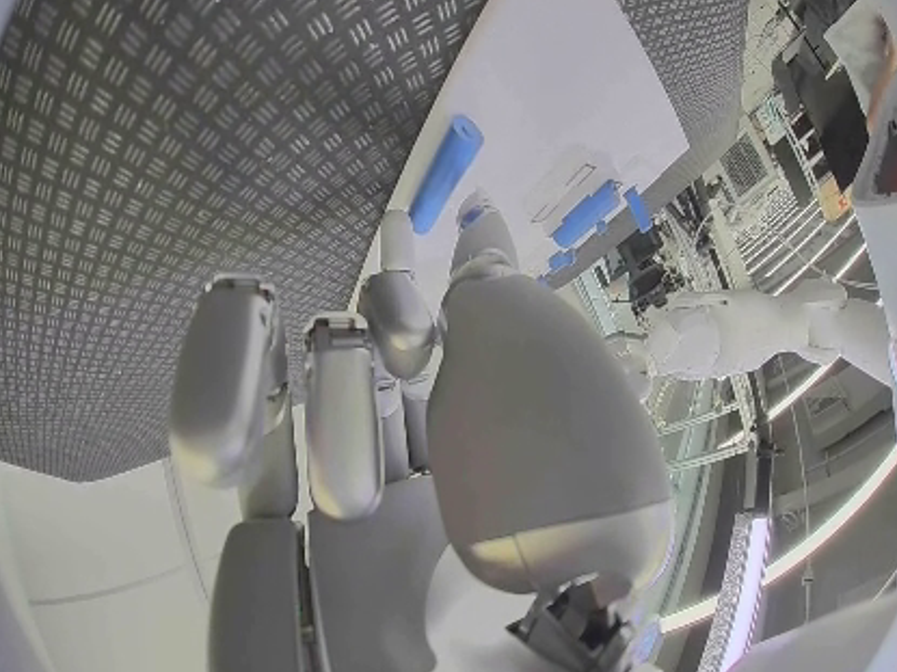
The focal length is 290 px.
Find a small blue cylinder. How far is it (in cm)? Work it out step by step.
Location: (446, 176)
Opposite edges: (417, 230), (472, 122)
Size in pixels = sqrt((472 - 417)^2 + (230 - 122)^2) = 121 px
Real size ≈ 5.1 cm
Distance from the camera = focal length * real size / size in pixels = 290 * 5.1 / 121 = 12.2 cm
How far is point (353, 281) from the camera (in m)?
0.197
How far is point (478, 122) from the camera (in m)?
0.123
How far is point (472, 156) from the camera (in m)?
0.117
